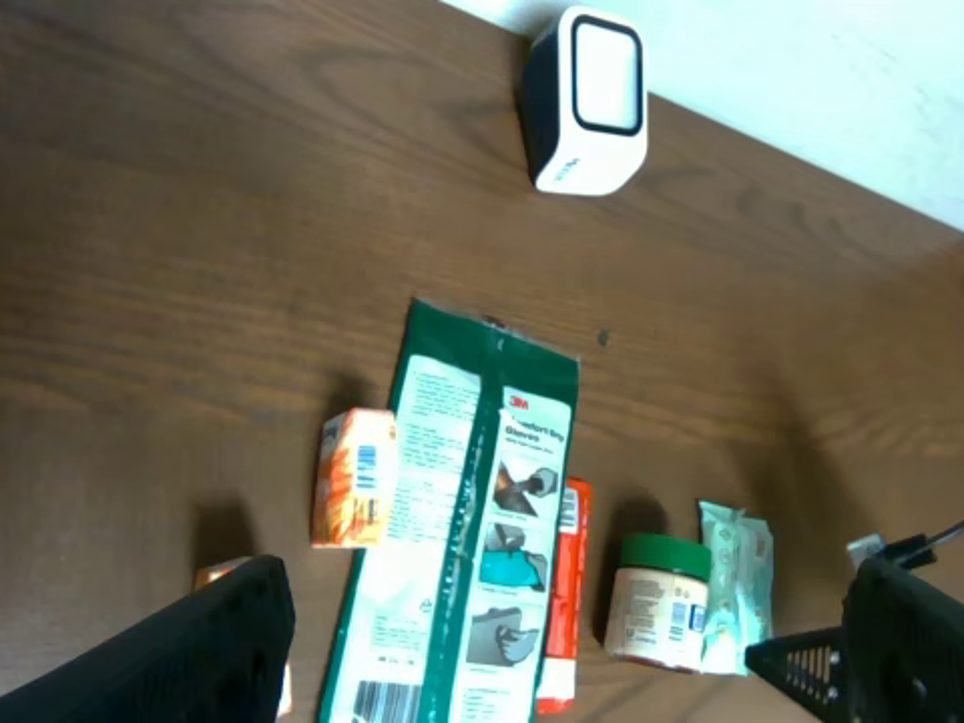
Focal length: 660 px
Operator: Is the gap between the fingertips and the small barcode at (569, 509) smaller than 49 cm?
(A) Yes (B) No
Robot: A
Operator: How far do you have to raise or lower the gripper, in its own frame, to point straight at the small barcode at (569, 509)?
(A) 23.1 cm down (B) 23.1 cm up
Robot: A
